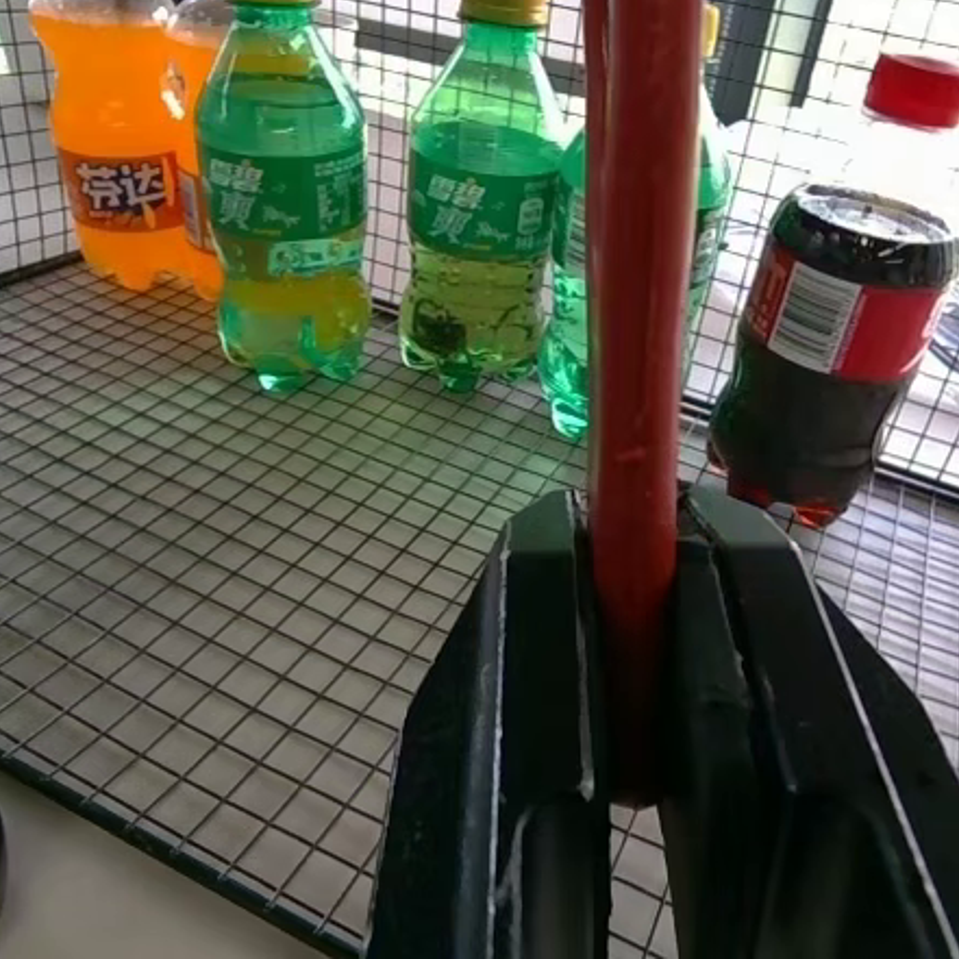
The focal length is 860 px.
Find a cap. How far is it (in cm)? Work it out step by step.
Position in the image: (916, 90)
Edges: (912, 122), (928, 56)
Span in pixels = √((928 − 912)² + (122 − 56)²) = 68 px
Real span ≈ 2.0 cm
Distance = focal length × real span ÷ span in pixels = 860 × 2.0 ÷ 68 = 25.3 cm
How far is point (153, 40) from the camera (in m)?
0.367
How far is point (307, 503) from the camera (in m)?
0.302
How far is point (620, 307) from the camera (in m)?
0.063
